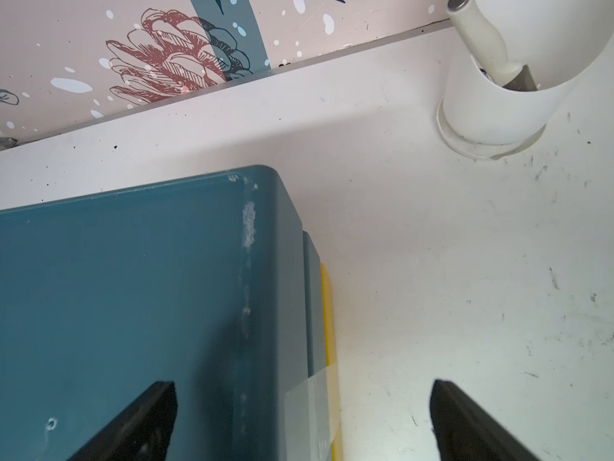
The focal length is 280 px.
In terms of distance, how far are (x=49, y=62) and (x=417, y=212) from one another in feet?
2.109

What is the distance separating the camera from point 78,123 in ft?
1.896

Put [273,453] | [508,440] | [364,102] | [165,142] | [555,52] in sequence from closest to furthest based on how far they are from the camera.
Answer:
[508,440]
[273,453]
[555,52]
[364,102]
[165,142]

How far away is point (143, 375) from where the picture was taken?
0.108 m

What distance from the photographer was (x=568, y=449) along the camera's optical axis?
0.808 feet

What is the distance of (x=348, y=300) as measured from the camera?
0.326m

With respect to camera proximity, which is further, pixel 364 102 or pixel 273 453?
pixel 364 102

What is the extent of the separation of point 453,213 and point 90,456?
1.188 ft

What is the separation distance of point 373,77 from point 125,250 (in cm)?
43.0

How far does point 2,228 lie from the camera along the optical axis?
154 millimetres

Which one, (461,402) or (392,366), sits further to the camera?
(392,366)

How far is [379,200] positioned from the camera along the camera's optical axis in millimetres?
364

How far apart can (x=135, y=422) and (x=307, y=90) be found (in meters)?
0.464

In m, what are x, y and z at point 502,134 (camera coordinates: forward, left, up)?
(0.310, -0.209, 0.096)

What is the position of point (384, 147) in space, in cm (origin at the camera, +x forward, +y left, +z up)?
(39.1, -10.5, 10.6)

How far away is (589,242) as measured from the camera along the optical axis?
11.90 inches

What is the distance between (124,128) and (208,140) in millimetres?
185

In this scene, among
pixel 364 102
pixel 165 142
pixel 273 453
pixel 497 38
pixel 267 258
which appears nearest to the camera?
pixel 273 453

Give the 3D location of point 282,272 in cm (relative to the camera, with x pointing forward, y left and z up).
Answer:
(12.5, 1.1, -1.7)

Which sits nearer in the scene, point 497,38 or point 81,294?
point 81,294

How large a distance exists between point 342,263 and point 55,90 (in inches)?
24.11

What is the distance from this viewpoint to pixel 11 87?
50.3 cm

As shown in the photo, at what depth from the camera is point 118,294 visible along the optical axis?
123 mm
